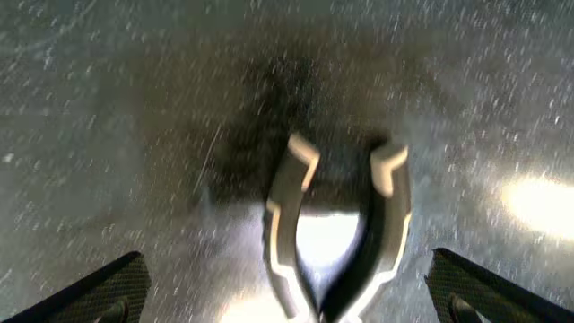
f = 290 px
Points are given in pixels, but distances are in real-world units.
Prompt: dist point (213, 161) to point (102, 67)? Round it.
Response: roughly 5 centimeters

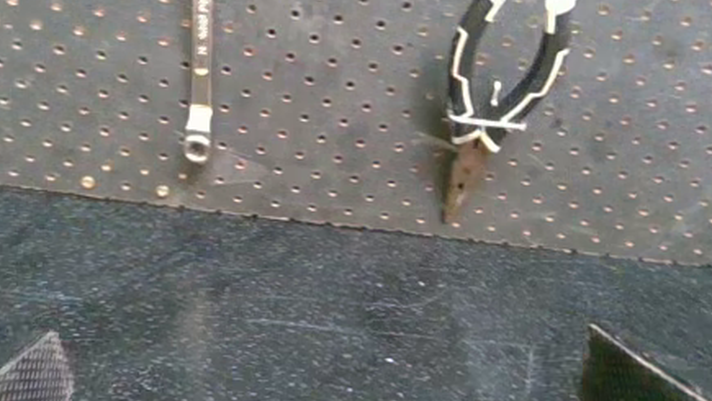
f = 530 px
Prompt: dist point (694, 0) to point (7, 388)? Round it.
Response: roughly 38 centimeters

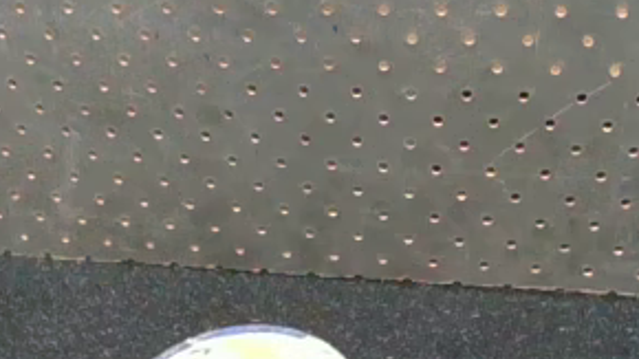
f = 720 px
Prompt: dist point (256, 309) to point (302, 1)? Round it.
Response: roughly 16 centimeters

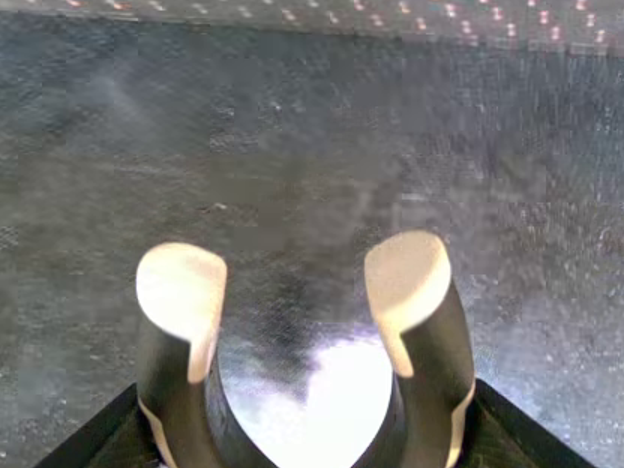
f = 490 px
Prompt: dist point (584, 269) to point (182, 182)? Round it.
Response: roughly 24 centimeters

